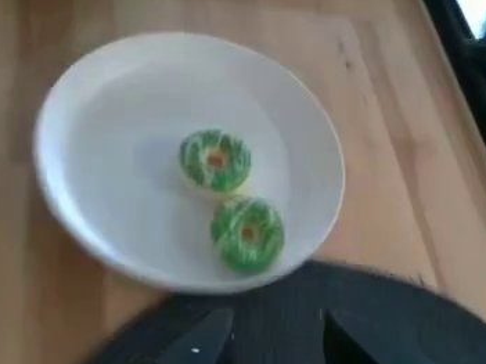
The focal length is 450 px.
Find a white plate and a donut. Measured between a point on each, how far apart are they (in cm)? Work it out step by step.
White plate: at (162, 86), depth ≈ 31.9 cm
Donut: at (245, 224), depth ≈ 27.4 cm
Gap across the image ≈ 11.7 cm
Depth gap = 31.9 - 27.4 = 4.5 cm
Straight-line distance = sqrt(gap across the image^2 + depth gap^2) = sqrt(11.7^2 + 4.5^2) = 12.5 cm
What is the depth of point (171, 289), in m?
0.27
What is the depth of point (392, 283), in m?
0.30
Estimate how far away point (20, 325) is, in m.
0.24
